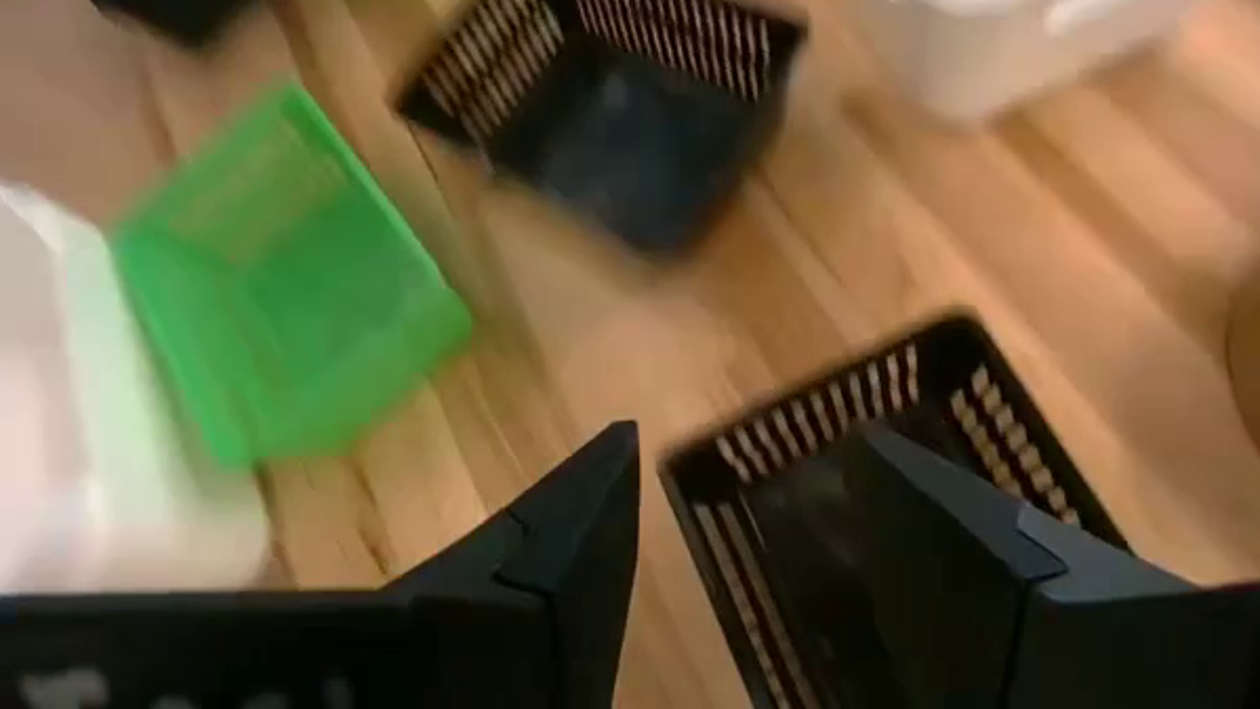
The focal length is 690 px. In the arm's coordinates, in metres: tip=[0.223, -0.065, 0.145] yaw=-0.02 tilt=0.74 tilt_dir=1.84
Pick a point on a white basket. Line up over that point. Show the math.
White basket: at (989, 22)
Going straight down, the gripper lands at: (818, 523)
Offset right in the picture ≈ 0.071 m
Offset up in the picture ≈ 0.153 m
Picture right, in the arm's axes = (cos(yaw), sin(yaw)) = (cos(-0.02), sin(-0.02)) = (1.000, -0.020)
Picture up, in the arm's axes = (-sin(yaw), cos(yaw)) = (0.020, 1.000)
Move = offset right × picture right + offset up × picture up = 0.071 × (1.000, -0.020) + 0.153 × (0.020, 1.000) = (0.074, 0.152) m
New position = tip + move = (0.223, -0.065) + (0.074, 0.152) = (0.297, 0.087) m
Length of the move = √(0.074² + 0.152²) = 0.169 m
Lined up already (within 0.02 m)? 0.169 ≥ 0.02, so no
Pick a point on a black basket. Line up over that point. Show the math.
Black basket: at (600, 76)
Going straight down, the gripper lands at: (818, 523)
Offset right in the picture ≈ -0.093 m
Offset up in the picture ≈ 0.218 m
Picture right, in the arm's axes = (cos(yaw), sin(yaw)) = (cos(-0.02), sin(-0.02)) = (1.000, -0.020)
Picture up, in the arm's axes = (-sin(yaw), cos(yaw)) = (0.020, 1.000)
Move = offset right × picture right + offset up × picture up = -0.093 × (1.000, -0.020) + 0.218 × (0.020, 1.000) = (-0.089, 0.220) m
New position = tip + move = (0.223, -0.065) + (-0.089, 0.220) = (0.134, 0.155) m
Length of the move = √((-0.089)² + 0.220²) = 0.237 m
Lined up already (within 0.02 m)? 0.237 ≥ 0.02, so no
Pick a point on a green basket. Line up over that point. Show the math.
Green basket: at (301, 312)
Going straight down, the gripper lands at: (818, 523)
Offset right in the picture ≈ -0.248 m
Offset up in the picture ≈ 0.105 m
Picture right, in the arm's axes = (cos(yaw), sin(yaw)) = (cos(-0.02), sin(-0.02)) = (1.000, -0.020)
Picture up, in the arm's axes = (-sin(yaw), cos(yaw)) = (0.020, 1.000)
Move = offset right × picture right + offset up × picture up = -0.248 × (1.000, -0.020) + 0.105 × (0.020, 1.000) = (-0.246, 0.110) m
New position = tip + move = (0.223, -0.065) + (-0.246, 0.110) = (-0.023, 0.045) m
Length of the move = √((-0.246)² + 0.110²) = 0.269 m
Lined up already (within 0.02 m)? 0.269 ≥ 0.02, so no
